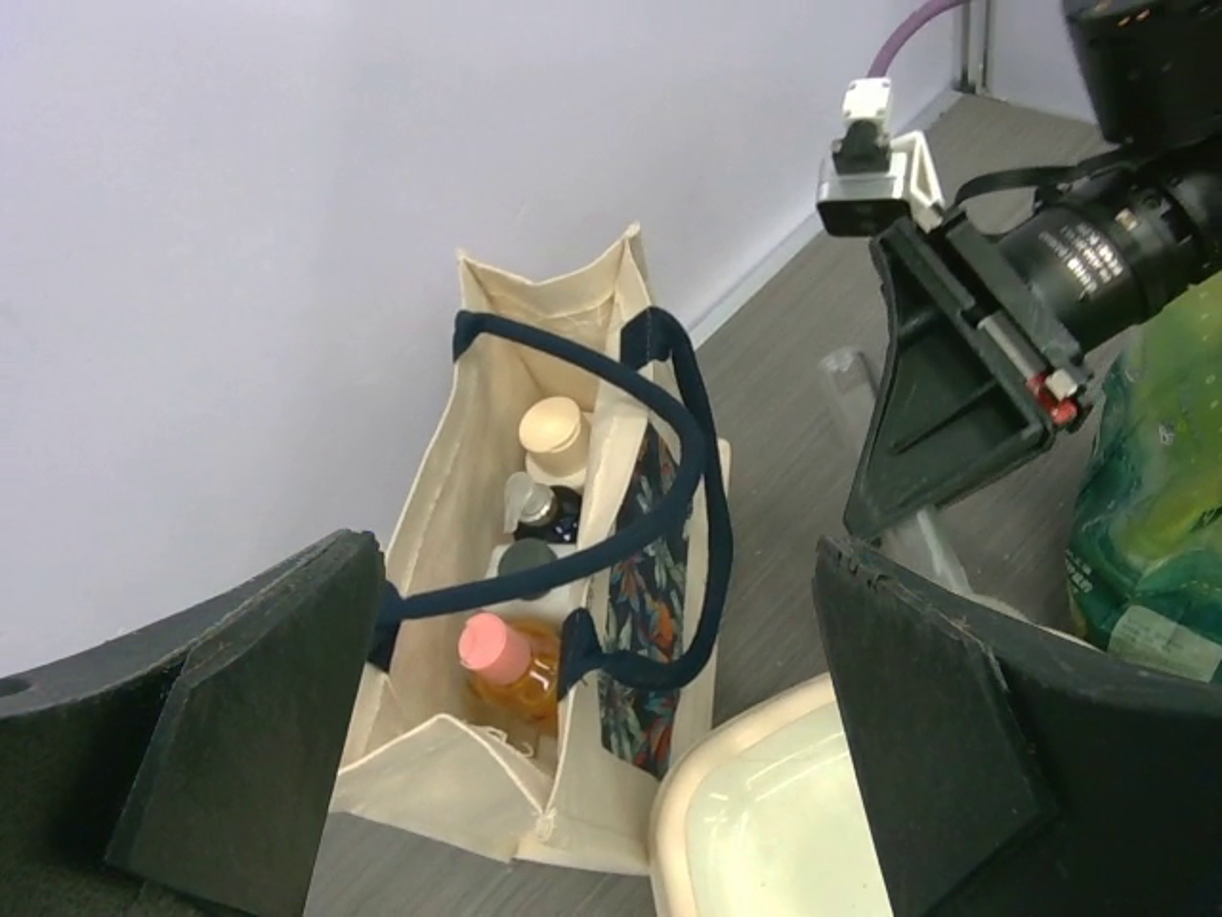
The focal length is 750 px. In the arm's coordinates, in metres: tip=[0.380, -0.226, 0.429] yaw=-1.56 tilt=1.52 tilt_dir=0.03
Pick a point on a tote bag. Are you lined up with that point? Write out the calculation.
Tote bag: pixel (573, 574)
Going straight down, the gripper lands at: (842, 864)
Error right in the image ~ -0.072 m
Error up in the image ~ 0.086 m
Image right, in the arm's axes = (cos(yaw), sin(yaw)) = (cos(-1.56), sin(-1.56)) = (0.011, -1.000)
Image up, in the arm's axes = (-sin(yaw), cos(yaw)) = (1.000, 0.011)
Move = error right * image right + error up * image up = -0.072 * (0.011, -1.000) + 0.086 * (1.000, 0.011) = (0.085, 0.073) m
Goal = tip + move = (0.380, -0.226) + (0.085, 0.073) = (0.465, -0.153) m
Length of the move = sqrt(0.085**2 + 0.073**2) = 0.112 m
Lined up (within 0.02 m)? 0.112 >= 0.02, so no
